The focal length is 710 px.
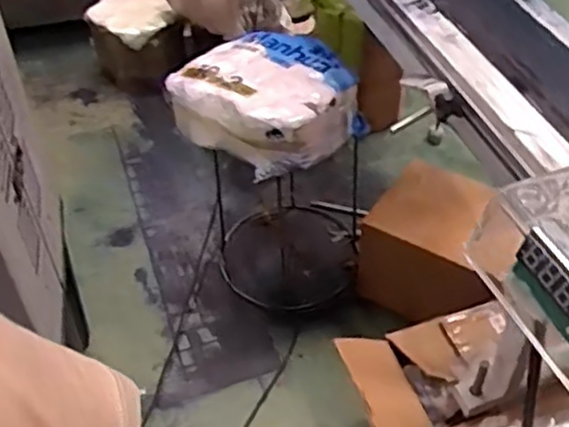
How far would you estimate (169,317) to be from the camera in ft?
5.546

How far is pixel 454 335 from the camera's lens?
1.351 metres

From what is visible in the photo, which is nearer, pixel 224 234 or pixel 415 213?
pixel 415 213

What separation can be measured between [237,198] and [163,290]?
0.349m

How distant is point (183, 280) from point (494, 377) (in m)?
0.862

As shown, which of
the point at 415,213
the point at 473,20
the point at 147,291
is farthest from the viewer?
the point at 147,291

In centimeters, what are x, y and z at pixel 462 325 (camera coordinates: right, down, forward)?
(34.6, 21.7, 136.2)

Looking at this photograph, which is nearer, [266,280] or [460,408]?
[460,408]

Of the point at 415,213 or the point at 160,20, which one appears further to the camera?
the point at 160,20

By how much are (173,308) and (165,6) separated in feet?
3.372

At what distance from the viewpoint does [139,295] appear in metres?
1.727

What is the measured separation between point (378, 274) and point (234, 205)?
0.463 m

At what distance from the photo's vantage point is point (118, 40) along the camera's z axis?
2217 mm

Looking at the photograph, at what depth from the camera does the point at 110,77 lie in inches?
94.60

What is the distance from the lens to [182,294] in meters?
1.747

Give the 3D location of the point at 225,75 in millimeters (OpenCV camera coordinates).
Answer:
(-121, -283, 1458)

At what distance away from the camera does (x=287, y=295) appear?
5.627 feet

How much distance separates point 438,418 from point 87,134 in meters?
1.410

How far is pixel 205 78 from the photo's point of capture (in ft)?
4.782

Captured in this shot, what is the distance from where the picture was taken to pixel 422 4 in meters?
1.184

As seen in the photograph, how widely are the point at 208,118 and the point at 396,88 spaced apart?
28.13 inches

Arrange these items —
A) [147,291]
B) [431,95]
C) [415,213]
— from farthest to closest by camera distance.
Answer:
[147,291] > [415,213] > [431,95]

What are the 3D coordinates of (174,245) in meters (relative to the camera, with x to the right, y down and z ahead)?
(-0.286, 0.084, 1.856)
